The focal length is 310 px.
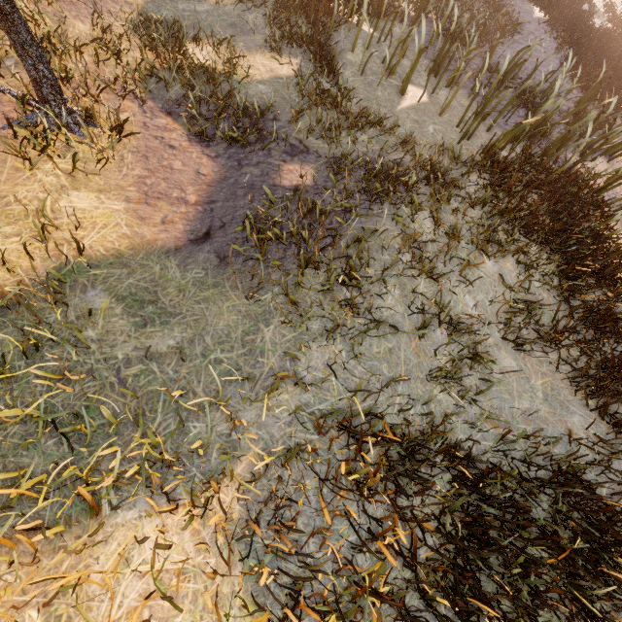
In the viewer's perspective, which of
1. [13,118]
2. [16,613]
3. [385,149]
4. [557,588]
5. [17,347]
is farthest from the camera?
[385,149]

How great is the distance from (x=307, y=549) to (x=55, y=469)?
197 centimetres

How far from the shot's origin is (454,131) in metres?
6.50

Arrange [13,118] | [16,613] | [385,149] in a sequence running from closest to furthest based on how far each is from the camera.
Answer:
[16,613], [13,118], [385,149]

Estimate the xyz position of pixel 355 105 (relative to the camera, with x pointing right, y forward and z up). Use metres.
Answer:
(0.86, 6.02, 3.98)

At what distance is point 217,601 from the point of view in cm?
215

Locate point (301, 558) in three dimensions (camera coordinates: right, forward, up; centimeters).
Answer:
(-7, 246, -196)

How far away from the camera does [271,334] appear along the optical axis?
10.7ft

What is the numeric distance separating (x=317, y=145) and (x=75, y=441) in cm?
508

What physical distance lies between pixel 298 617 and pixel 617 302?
7.56 metres

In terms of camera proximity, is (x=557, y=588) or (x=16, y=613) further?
(x=557, y=588)

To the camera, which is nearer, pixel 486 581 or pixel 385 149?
pixel 486 581

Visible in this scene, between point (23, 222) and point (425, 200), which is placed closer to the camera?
point (23, 222)

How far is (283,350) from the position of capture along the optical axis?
127 inches

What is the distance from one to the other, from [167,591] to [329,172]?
16.6 feet

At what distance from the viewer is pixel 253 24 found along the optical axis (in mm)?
6352

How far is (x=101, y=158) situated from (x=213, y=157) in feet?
4.57

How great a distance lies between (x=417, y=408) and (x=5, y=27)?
6227 millimetres

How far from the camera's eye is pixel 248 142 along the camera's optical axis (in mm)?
4863

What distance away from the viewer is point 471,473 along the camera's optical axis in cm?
328

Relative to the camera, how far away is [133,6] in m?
5.72

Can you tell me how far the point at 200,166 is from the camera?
4.36m

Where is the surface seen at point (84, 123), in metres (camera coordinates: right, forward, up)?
(-2.88, 3.94, 2.37)
